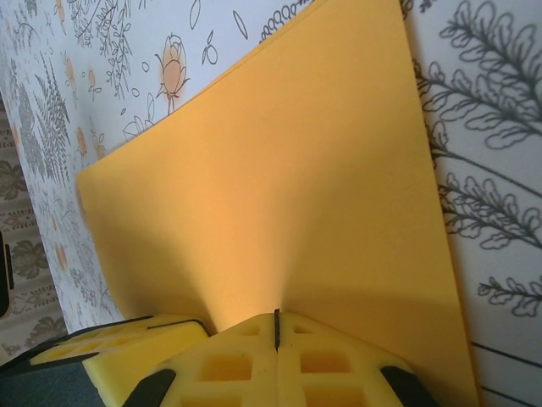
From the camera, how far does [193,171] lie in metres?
0.11

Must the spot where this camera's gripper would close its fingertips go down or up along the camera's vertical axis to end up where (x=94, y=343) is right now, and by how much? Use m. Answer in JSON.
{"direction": "down", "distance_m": 0.018}

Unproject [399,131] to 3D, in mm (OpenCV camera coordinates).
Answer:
(22, -13, 58)

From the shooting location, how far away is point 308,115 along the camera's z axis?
7.1cm

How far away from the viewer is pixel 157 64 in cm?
11.7

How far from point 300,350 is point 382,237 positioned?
29mm

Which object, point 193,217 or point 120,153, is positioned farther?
point 120,153

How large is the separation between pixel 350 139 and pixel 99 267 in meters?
0.25

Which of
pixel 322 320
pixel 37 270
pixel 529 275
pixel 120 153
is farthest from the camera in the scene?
pixel 37 270

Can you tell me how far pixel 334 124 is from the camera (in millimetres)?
67

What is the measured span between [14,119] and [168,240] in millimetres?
458

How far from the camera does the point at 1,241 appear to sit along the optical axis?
0.497ft

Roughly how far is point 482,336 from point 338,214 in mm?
33

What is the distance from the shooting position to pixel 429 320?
61mm

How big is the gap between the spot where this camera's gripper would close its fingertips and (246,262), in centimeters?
2.1

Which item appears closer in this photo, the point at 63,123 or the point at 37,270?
the point at 63,123

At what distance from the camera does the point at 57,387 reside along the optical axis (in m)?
0.10

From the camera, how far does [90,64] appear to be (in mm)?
170

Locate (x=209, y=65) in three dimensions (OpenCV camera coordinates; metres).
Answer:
(-0.018, -0.039, 0.094)

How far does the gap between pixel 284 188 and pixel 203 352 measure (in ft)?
0.13

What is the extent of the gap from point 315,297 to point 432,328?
2.9 centimetres

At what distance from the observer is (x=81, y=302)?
1.189 ft

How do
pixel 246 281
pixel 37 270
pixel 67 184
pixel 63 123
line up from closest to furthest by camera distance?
pixel 246 281
pixel 63 123
pixel 67 184
pixel 37 270

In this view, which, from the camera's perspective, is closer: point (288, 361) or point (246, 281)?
point (288, 361)

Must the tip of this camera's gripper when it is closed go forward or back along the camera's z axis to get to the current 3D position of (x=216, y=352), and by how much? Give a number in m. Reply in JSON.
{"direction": "back", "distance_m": 0.024}

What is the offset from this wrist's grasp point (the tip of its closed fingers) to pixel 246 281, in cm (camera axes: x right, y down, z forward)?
(-1.0, -1.1, 1.0)

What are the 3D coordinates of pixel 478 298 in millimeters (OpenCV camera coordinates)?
(34, 16, 54)
